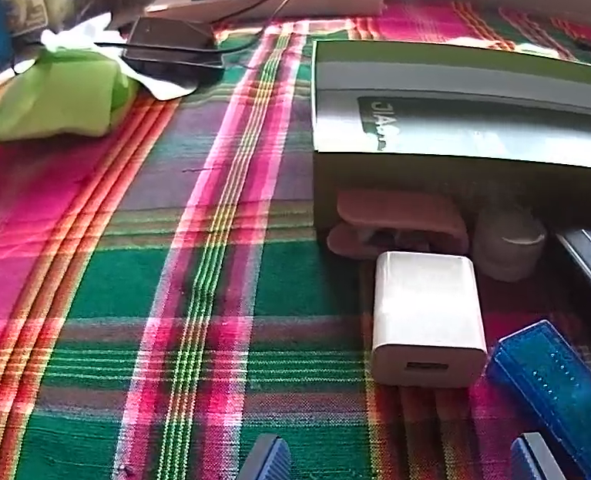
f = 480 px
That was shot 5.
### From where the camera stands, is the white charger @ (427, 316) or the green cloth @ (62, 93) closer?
the white charger

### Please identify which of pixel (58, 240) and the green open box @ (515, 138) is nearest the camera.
pixel (58, 240)

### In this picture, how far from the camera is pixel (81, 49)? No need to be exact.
25 cm

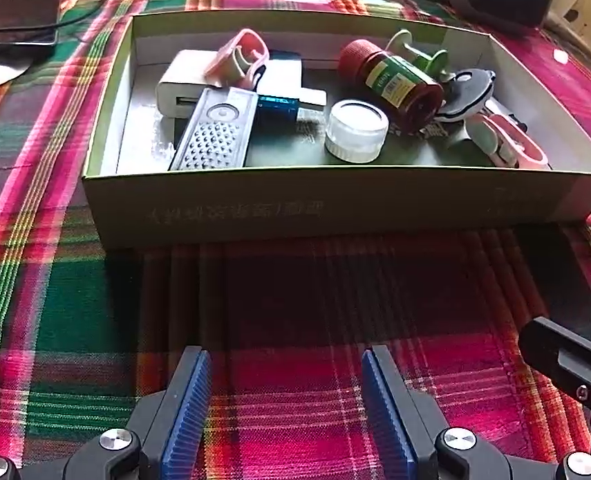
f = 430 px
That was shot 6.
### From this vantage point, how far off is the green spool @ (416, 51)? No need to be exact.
23 cm

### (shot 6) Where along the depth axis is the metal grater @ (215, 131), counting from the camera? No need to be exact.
16 cm

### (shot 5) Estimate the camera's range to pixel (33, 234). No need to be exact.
21 cm

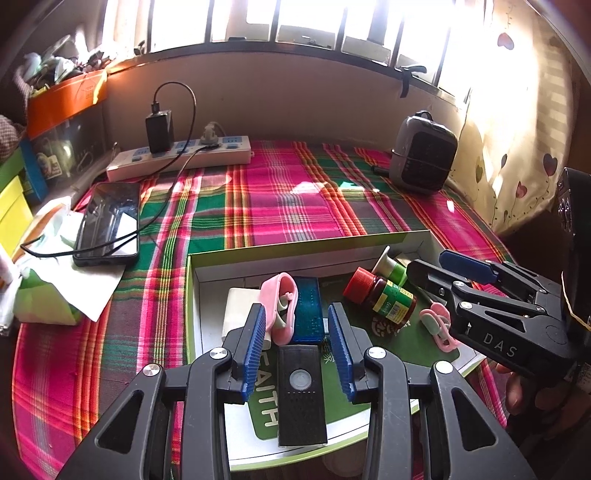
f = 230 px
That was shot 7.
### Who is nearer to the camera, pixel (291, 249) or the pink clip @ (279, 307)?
the pink clip @ (279, 307)

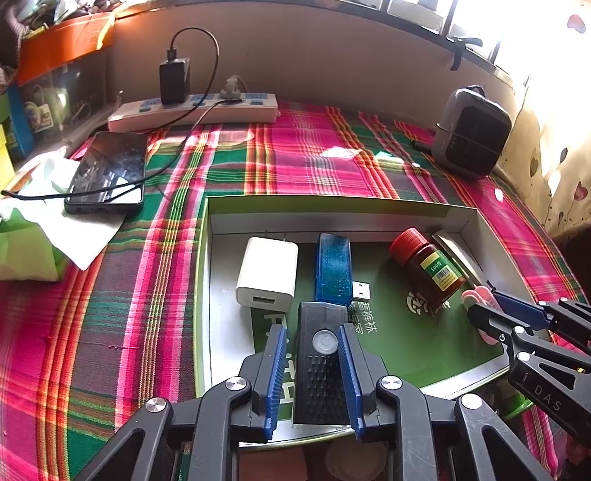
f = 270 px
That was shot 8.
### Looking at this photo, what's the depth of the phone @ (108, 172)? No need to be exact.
20 cm

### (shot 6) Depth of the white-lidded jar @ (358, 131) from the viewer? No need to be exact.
18 cm

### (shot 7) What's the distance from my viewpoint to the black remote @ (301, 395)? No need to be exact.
11 cm

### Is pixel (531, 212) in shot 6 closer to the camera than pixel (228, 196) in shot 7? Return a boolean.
true

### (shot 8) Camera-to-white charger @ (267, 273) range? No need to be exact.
15 cm

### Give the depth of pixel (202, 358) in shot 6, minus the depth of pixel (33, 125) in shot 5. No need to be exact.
-15 cm

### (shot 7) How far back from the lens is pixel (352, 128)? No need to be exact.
47 cm

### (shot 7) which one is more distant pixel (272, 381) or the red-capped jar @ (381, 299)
the red-capped jar @ (381, 299)

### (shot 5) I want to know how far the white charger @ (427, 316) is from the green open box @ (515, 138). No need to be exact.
17 cm

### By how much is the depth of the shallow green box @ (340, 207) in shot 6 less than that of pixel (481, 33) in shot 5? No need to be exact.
28 cm

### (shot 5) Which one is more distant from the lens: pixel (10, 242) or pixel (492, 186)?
pixel (10, 242)

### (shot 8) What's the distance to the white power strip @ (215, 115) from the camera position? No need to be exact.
33 cm

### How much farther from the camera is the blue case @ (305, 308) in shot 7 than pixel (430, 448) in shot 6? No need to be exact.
9 cm

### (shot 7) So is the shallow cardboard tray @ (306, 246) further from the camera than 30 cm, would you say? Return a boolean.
false

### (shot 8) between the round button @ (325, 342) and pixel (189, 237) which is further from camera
pixel (189, 237)

